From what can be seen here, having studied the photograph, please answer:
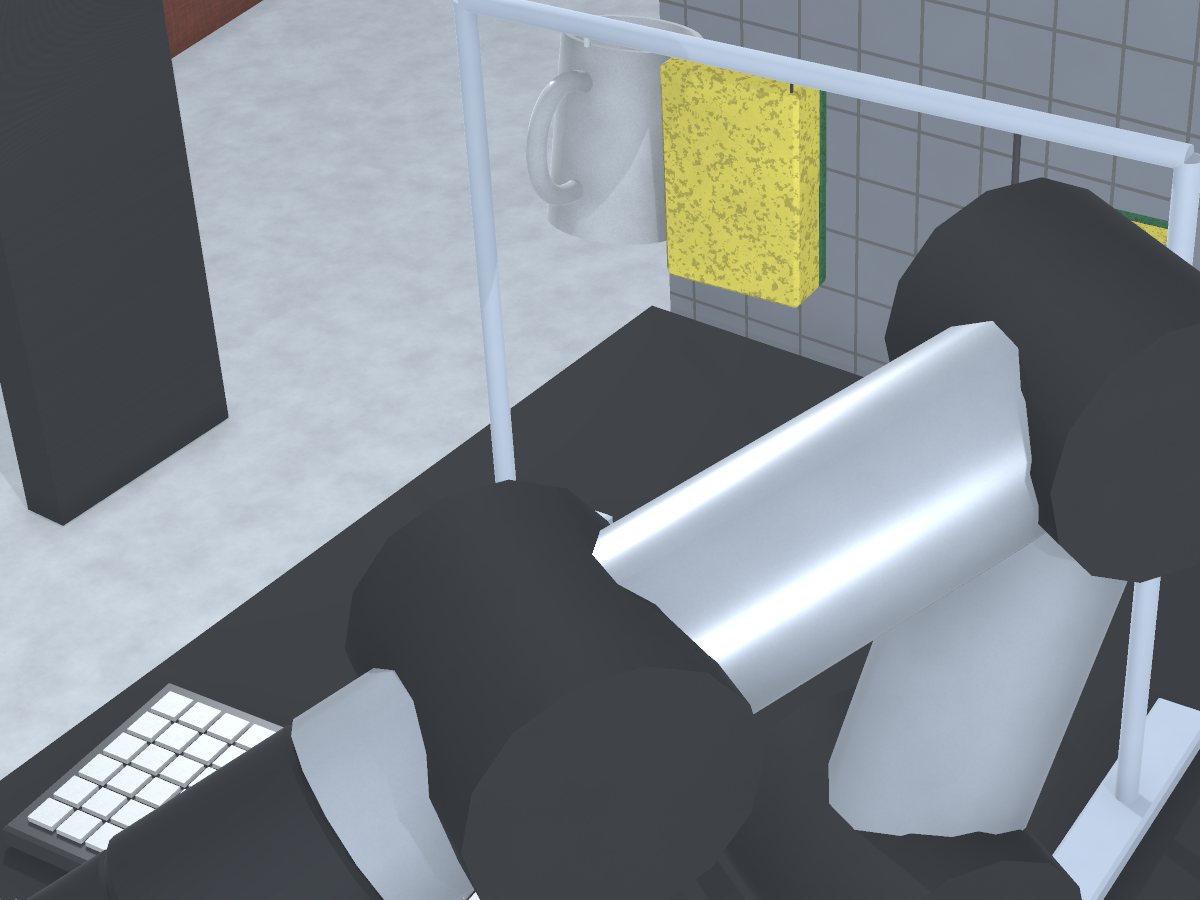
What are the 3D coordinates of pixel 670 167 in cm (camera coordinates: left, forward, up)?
(-3.3, 114.1, 13.4)

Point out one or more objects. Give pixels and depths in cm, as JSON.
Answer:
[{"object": "mug", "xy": [603, 140], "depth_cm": 114.8}]

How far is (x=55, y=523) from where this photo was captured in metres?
2.987

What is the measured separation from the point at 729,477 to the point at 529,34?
136.94 inches

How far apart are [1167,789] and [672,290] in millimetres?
593

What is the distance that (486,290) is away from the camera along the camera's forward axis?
124.6 centimetres

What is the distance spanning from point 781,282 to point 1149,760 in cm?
30.9

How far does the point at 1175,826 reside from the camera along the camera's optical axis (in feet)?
3.878

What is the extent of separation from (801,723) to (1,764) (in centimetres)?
188.0

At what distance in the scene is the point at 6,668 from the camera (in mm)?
2751

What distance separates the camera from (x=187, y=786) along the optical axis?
122.1 centimetres

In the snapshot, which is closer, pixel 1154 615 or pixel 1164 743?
pixel 1154 615

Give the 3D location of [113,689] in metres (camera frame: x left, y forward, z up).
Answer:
(0.548, 2.710, -0.270)

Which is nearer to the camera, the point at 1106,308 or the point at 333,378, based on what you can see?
the point at 1106,308

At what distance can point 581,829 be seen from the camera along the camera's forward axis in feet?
2.304

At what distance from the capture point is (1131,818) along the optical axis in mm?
1171

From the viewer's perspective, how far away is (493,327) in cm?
125.9

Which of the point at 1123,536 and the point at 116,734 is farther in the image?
the point at 116,734
